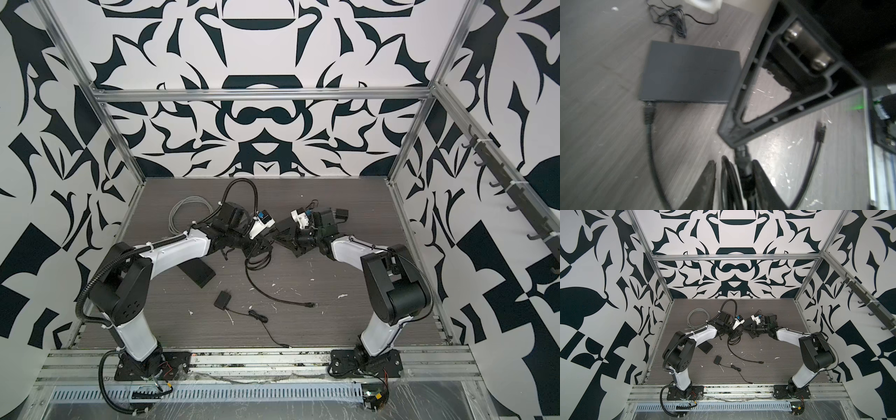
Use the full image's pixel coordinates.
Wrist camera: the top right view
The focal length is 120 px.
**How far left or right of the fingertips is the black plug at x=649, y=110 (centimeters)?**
left 11.8 cm

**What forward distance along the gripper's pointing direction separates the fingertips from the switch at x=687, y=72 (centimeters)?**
13.5 cm

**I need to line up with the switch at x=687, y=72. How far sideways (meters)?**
left 0.072 m

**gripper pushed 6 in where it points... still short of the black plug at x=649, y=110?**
no

